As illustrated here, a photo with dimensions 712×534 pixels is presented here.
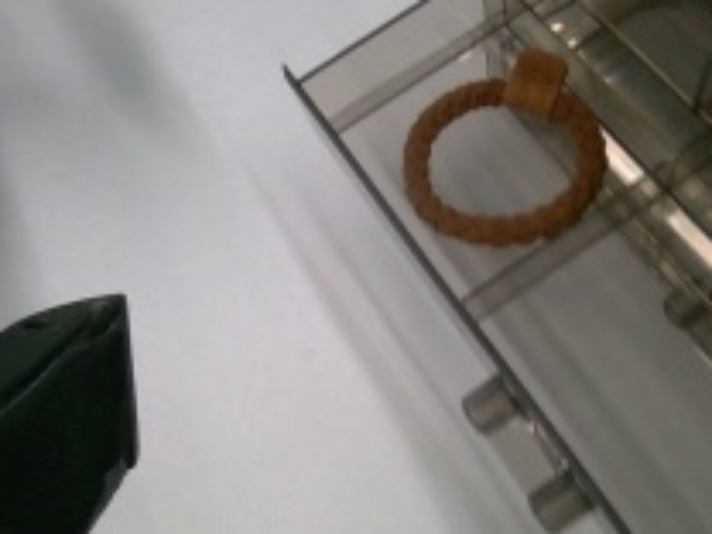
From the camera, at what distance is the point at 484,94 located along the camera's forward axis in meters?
0.21

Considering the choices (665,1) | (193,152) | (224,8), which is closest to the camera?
(665,1)

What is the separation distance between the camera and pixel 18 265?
0.27m

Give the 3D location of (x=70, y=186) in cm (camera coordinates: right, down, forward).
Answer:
(-10.4, -3.0, 28.2)

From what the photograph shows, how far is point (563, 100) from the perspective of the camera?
0.655ft

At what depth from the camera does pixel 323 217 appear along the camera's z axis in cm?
25.3

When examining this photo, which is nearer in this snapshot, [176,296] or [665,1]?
[665,1]

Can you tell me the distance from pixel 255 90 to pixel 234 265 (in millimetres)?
73

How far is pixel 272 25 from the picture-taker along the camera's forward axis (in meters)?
0.30

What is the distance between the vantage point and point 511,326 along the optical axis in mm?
222

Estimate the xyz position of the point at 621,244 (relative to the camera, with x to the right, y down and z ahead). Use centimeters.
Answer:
(8.2, -0.7, 22.5)

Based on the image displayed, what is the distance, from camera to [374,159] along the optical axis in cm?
25.9

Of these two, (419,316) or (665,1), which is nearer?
(665,1)

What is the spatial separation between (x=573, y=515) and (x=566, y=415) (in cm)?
5.9

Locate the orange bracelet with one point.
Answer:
[504, 166]

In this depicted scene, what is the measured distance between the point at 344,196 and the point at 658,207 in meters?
0.10

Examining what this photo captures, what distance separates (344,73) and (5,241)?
0.494 ft

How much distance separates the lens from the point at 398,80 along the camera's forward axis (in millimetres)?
214
